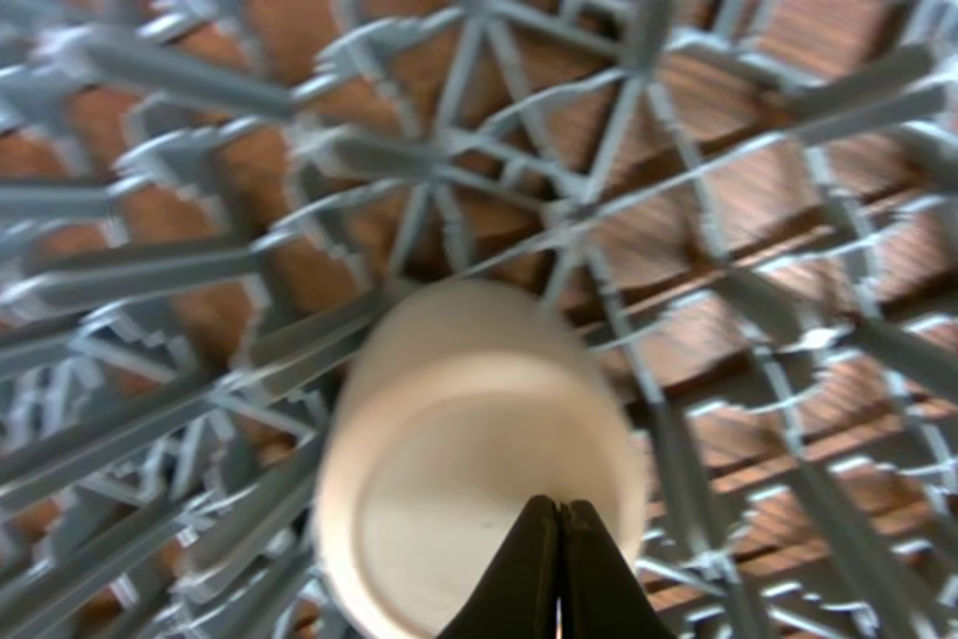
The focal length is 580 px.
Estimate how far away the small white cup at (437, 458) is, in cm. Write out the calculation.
Real span: about 6.5 cm
Edge pixels: (318, 502), (611, 396)
Apparent span = sqrt((611 - 318)^2 + (502 - 396)^2) = 312 px
Depth = focal length * real span / apparent span = 580 * 6.5 / 312 = 12.1 cm
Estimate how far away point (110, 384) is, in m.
0.216
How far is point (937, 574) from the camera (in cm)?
20.7
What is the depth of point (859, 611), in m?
0.209
